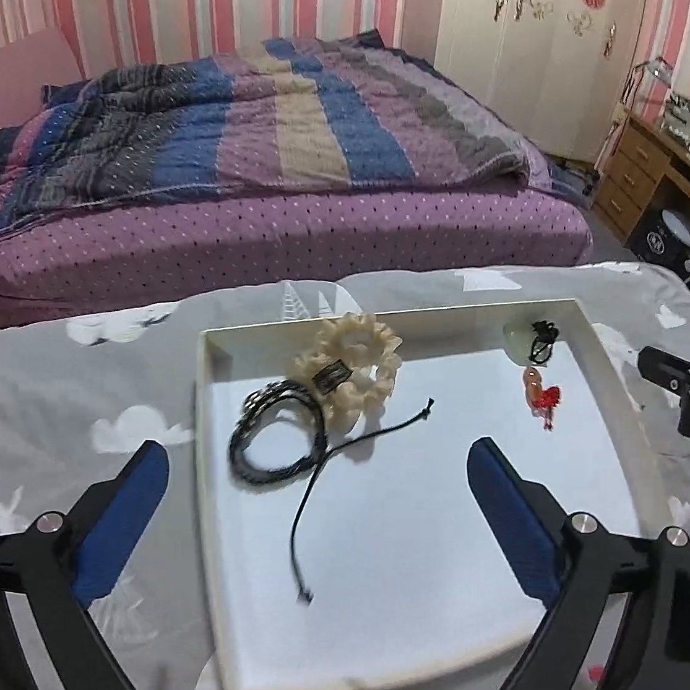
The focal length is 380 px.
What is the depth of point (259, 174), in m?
0.842
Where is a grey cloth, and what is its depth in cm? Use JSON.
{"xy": [28, 415], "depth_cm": 23.8}
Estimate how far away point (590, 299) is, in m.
0.336
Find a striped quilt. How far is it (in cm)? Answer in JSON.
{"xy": [283, 116], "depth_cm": 103.4}
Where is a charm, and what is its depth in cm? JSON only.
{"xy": [540, 398], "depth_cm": 26.4}
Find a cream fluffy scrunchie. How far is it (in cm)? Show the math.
Position in the image: (354, 340)
Edges: (320, 328), (383, 404)
Size in the image = √((383 − 320)² + (404 − 328)²) = 99 px
True size ≈ 6.6 cm
Depth = focal length × true size ÷ size in the image = 380 × 6.6 ÷ 99 = 25.3 cm
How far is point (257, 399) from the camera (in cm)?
24.3
